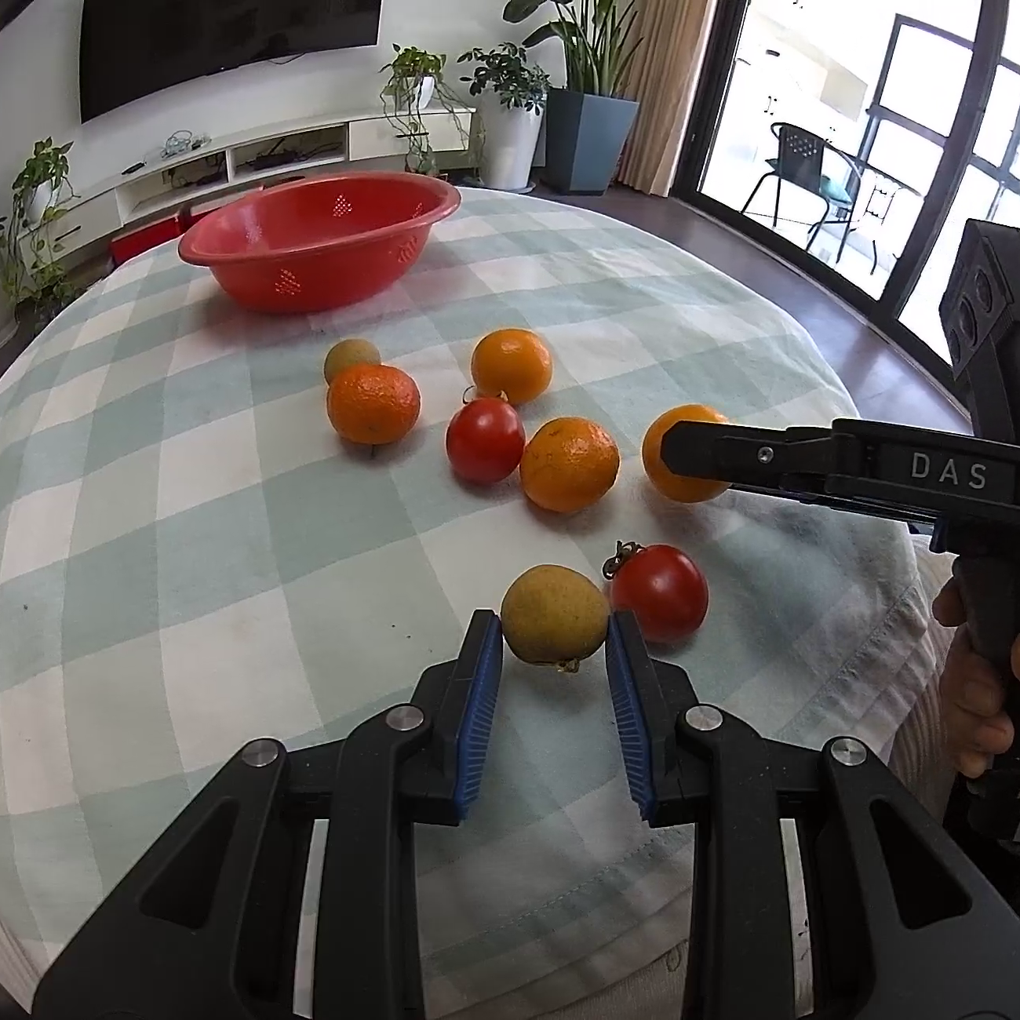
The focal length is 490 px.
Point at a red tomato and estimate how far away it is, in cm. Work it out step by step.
Position in the image: (486, 433)
Opposite edges: (485, 397), (485, 484)
Size in pixels = 484 - 397 = 87 px
Physical size ≈ 3.4 cm
Depth = focal length · physical size / size in pixels = 490 · 3.4 / 87 = 19.1 cm
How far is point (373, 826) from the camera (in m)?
0.052
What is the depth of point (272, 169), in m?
1.367
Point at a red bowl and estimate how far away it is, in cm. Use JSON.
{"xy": [369, 242], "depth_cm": 21.4}
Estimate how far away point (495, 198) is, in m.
0.449
